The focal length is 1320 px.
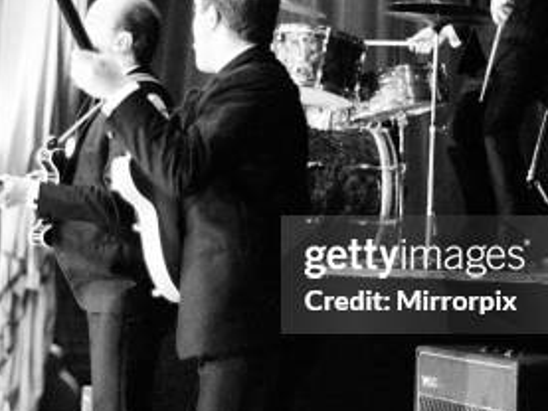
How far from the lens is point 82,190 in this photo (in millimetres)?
2694

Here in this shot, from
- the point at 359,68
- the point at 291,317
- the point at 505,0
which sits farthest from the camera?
the point at 359,68

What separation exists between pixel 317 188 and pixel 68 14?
7.32 ft

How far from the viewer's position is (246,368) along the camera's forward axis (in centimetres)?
233

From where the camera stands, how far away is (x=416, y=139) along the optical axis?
210 inches

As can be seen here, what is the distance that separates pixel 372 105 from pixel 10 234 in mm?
1945

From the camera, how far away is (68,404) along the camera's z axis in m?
5.91

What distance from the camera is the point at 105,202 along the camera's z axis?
2680 mm

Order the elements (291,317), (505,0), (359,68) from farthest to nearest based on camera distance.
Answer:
1. (359,68)
2. (505,0)
3. (291,317)

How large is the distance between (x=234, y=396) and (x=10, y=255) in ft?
11.8

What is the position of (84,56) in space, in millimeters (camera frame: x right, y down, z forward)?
(-348, -274, 2408)

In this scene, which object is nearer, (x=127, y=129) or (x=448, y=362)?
(x=127, y=129)

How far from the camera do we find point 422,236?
4732 mm

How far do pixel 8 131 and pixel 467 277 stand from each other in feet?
9.18

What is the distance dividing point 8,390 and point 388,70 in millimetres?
2242

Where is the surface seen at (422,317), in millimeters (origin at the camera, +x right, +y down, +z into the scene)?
(378, 285, 3447)

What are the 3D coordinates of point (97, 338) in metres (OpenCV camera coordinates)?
(-0.37, 0.28, 2.82)

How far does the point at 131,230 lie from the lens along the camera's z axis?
2745mm

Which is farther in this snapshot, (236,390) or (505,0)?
(505,0)

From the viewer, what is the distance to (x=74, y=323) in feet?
20.6

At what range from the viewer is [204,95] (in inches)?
93.4

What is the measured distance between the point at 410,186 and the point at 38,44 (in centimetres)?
174

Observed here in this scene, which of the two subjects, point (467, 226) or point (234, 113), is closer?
point (234, 113)
